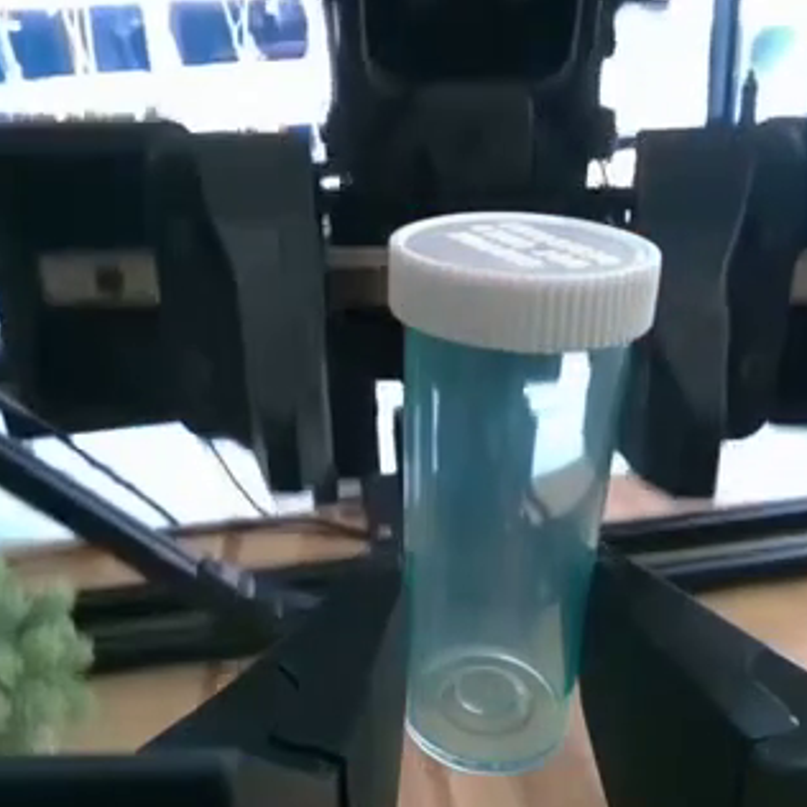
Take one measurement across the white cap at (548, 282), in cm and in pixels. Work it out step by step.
True size ≈ 2.6 cm
Edges: (389, 282), (657, 282)
Size in pixels = 657 − 389 = 268 px
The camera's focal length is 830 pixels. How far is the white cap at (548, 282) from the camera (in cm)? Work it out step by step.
Depth = focal length × true size / size in pixels = 830 × 2.6 / 268 = 8.1 cm
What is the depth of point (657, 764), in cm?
7.4
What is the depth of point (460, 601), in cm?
9.4
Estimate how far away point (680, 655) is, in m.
0.07
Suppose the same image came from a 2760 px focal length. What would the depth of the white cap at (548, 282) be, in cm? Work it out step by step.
Depth = focal length × true size / size in pixels = 2760 × 2.6 / 268 = 26.8 cm
